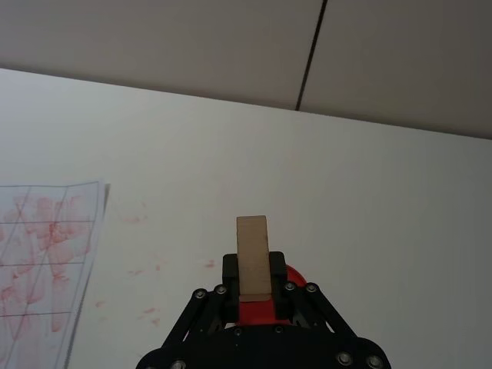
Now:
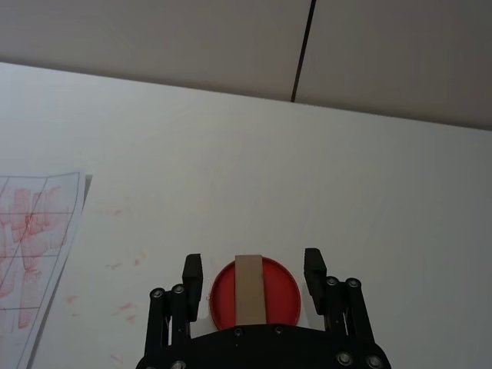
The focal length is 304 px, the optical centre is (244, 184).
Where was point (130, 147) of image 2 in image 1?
[145, 156]
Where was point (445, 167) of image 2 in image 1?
[443, 174]
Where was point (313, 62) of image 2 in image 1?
[319, 73]
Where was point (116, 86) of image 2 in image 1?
[128, 94]
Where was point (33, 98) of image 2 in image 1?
[48, 107]
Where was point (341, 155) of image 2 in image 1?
[346, 163]
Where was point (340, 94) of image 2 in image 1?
[343, 103]
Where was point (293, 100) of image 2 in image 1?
[297, 108]
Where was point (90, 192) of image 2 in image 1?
[109, 201]
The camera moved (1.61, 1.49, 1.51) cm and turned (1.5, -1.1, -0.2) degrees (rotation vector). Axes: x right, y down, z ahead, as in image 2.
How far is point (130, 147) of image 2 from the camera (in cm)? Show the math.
Same point in image 1: (145, 156)
Lens distortion: small
With the camera's turn undone = (145, 156) rotated by (-1.5, 1.1, 0.2) degrees = (152, 164)
Shift in x = 152 - 130 = 22 px
Pixels from centre = 152 - 244 = -92 px
Depth = (focal length × move right - pixels from centre × move ahead) / shift = (304 × 1.61 - (-92) × 1.51) / 22 = (489.44 - (-138.92)) / 22 = 628.36 / 22 = 28.6 cm
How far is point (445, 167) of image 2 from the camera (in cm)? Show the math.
Same point in image 1: (443, 174)
Lens distortion: small
With the camera's turn undone = (443, 174) rotated by (-1.5, 1.1, 0.2) degrees = (451, 183)
Shift in y = 183 - 167 = 16 px
Pixels from centre = 183 - 184 = -1 px
Depth = (focal length × move down - pixels from centre × move ahead) / shift = (304 × 1.49 - (-1) × 1.51) / 16 = (452.96 - (-1.51)) / 16 = 454.47 / 16 = 28.4 cm
